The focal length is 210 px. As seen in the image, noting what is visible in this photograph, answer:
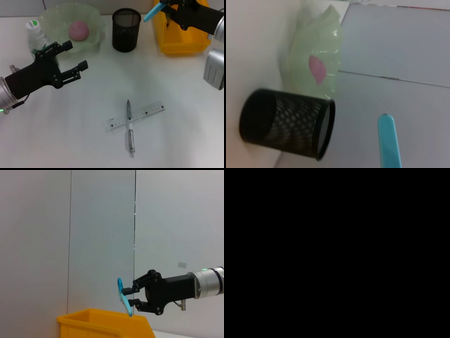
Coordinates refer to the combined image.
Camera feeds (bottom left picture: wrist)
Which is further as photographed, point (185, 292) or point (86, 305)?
point (86, 305)

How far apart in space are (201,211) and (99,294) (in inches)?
19.06

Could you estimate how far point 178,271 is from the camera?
0.82 m

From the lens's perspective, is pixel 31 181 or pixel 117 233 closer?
pixel 31 181

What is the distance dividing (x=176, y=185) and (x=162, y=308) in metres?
0.60

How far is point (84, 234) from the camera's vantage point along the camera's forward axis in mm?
632

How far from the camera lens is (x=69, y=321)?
520mm

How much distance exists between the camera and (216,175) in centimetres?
78.1

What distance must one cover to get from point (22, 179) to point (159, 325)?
70.4 centimetres

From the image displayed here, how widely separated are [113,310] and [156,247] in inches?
11.95

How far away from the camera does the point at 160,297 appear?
394 millimetres

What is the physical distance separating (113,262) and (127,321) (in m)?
0.25

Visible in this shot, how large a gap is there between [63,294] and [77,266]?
0.09 m

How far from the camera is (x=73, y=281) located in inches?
23.31

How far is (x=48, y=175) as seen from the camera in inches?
20.11

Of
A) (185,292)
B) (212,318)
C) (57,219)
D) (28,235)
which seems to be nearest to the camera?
(185,292)

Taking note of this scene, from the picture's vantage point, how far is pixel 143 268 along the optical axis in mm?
891

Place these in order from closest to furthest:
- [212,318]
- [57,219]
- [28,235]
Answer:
[28,235] → [57,219] → [212,318]

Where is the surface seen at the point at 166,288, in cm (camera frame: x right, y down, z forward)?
(10.4, 6.1, 39.2)

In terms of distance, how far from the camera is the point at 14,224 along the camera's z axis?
43.7 cm

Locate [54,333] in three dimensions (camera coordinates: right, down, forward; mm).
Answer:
(-137, 195, 533)

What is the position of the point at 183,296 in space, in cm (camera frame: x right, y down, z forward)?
(13.7, 7.6, 39.7)

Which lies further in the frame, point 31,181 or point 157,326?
point 157,326
